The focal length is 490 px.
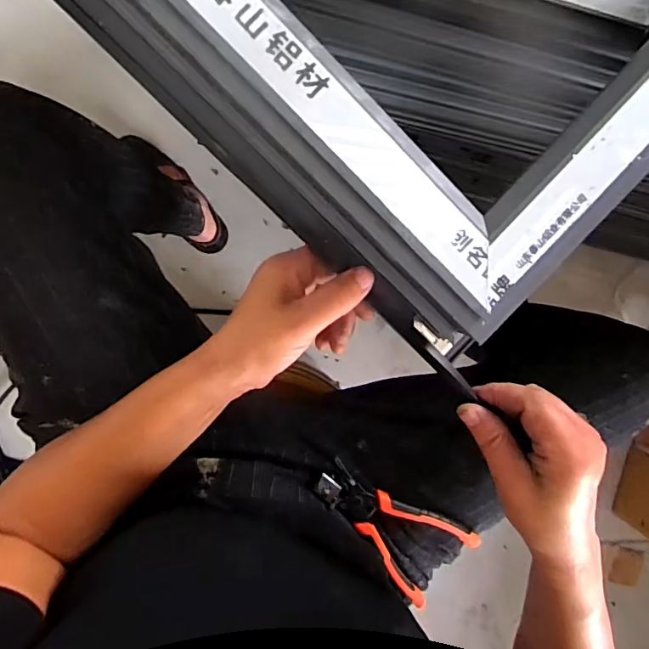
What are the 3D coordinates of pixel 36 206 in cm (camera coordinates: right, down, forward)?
(-25.0, -10.2, 42.8)

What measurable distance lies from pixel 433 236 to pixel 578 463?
166mm

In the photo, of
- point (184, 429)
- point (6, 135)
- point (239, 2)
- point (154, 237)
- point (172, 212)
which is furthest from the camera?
point (154, 237)

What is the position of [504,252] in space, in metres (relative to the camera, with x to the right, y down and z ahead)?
(0.093, -0.037, 0.255)

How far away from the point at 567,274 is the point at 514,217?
0.844 meters

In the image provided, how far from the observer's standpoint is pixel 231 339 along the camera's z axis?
0.313m

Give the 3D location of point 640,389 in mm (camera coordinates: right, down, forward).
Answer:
(301, 62, 470)

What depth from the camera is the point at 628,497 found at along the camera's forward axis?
3.302 feet

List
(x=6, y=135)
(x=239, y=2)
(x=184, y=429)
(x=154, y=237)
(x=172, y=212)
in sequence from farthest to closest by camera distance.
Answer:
(x=154, y=237)
(x=172, y=212)
(x=6, y=135)
(x=184, y=429)
(x=239, y=2)

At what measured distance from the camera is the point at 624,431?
18.94 inches

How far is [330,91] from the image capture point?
240mm

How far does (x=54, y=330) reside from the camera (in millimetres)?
443

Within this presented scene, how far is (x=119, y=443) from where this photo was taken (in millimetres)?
333

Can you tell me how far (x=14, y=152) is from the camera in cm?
42.4

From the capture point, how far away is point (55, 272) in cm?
44.0

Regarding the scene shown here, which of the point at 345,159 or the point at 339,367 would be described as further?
the point at 339,367

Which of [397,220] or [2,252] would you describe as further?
[2,252]

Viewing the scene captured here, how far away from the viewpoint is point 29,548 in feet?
1.072

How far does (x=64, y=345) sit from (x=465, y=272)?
36.4 cm

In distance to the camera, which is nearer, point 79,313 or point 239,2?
point 239,2

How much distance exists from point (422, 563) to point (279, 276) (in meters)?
0.356

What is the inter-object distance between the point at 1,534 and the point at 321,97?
13.37 inches

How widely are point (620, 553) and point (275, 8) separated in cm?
121.9
